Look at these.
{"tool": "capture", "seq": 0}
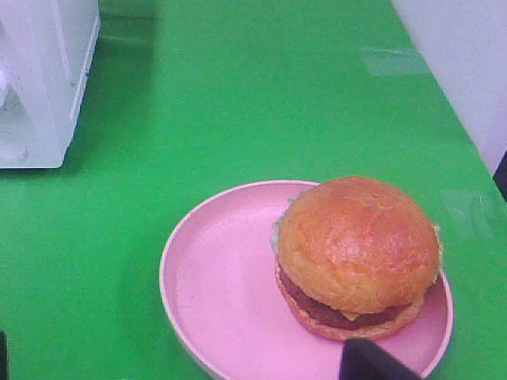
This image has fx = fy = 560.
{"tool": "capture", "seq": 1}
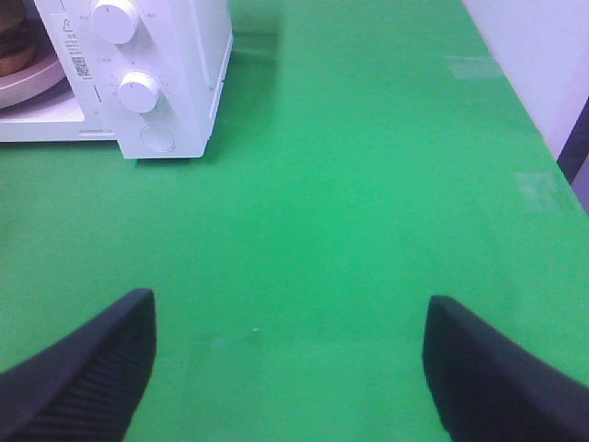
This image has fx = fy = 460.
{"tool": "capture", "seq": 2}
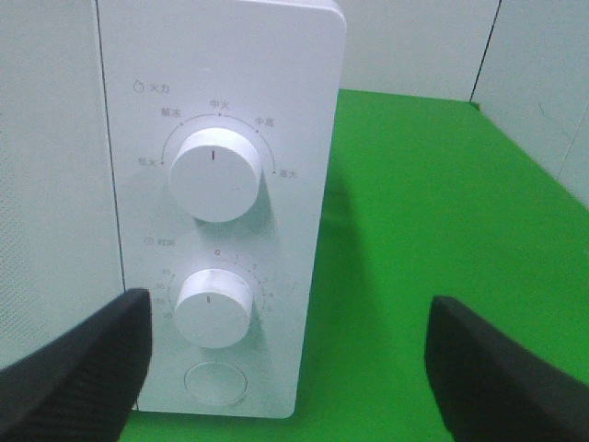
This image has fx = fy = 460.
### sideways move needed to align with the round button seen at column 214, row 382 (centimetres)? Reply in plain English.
Around 4.2 cm left.

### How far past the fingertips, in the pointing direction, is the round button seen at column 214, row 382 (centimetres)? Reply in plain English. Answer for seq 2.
Roughly 10.3 cm.

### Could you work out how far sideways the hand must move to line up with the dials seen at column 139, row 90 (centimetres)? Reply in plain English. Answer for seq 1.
Around 14.0 cm left.

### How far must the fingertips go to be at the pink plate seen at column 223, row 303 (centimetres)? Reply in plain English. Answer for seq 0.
30.6 cm away.

